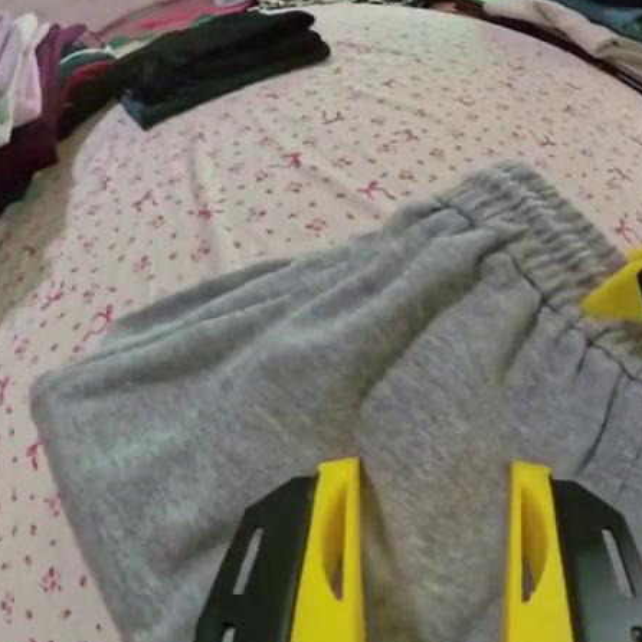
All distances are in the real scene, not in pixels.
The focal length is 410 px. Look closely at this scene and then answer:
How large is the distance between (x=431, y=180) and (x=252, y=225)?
0.673 ft

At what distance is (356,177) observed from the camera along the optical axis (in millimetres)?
484

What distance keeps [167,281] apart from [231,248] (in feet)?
0.23

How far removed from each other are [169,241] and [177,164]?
0.558ft

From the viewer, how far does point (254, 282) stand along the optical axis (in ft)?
1.12

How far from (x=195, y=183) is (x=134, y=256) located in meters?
0.13

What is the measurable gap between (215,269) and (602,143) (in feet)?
1.89

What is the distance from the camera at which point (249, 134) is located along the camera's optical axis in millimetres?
587

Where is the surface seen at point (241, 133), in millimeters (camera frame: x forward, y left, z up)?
(595, 126, 277)

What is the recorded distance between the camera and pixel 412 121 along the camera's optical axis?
22.13 inches

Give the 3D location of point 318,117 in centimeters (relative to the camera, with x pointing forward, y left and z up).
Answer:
(59.3, 1.8, 30.1)

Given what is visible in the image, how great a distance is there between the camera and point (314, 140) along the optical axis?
550mm

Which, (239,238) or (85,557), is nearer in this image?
(85,557)

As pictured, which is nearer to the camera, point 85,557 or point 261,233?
point 85,557

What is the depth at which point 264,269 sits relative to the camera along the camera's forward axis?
0.35 m

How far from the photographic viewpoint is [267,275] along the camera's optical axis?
0.34m

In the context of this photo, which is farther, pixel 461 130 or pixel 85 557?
pixel 461 130

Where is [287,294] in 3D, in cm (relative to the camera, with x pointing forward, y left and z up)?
(33.3, 2.7, 2.1)

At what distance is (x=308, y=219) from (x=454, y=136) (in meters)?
0.25

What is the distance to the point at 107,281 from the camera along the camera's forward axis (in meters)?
0.45

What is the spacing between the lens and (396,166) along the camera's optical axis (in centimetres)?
49.2
